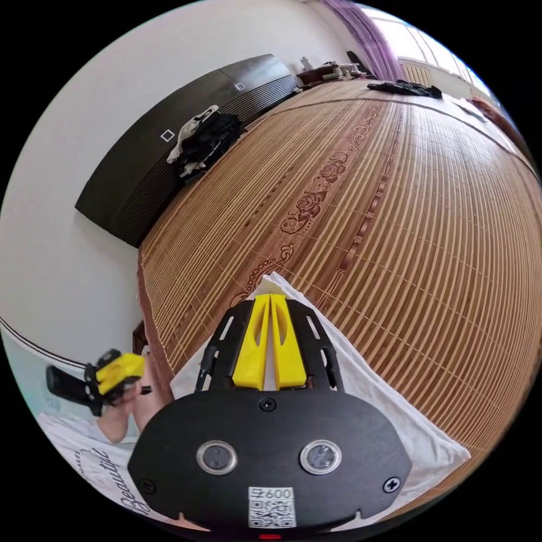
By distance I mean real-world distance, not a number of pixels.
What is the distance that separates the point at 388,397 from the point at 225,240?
0.43 m

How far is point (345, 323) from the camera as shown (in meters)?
0.19

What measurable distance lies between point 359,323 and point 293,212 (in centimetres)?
23.8

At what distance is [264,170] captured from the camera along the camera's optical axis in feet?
1.39

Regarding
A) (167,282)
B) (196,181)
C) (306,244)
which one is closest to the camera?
(306,244)

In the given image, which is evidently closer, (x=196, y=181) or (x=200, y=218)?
(x=200, y=218)

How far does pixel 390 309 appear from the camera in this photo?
16.7 cm

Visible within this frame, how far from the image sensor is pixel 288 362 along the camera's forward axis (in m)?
0.07

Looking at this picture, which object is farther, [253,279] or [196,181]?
[196,181]

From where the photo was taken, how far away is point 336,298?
208 millimetres

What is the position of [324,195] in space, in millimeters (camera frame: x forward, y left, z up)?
(281, -108, 166)

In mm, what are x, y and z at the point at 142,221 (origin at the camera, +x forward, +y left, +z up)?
(924, 971, 436)

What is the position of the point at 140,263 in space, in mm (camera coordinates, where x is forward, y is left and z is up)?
(712, 728, 86)

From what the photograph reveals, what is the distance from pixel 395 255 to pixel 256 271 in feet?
0.77

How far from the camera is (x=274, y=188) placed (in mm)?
363

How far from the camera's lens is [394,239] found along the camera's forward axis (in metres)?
0.19

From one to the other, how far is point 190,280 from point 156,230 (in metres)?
0.69

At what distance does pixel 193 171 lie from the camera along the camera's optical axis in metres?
0.78

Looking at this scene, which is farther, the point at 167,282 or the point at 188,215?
the point at 188,215

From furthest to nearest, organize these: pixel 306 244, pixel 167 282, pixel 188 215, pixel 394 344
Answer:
pixel 188 215 > pixel 167 282 > pixel 306 244 > pixel 394 344

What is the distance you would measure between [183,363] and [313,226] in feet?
1.30

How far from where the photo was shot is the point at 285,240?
0.29m

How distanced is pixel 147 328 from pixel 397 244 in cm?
69.0
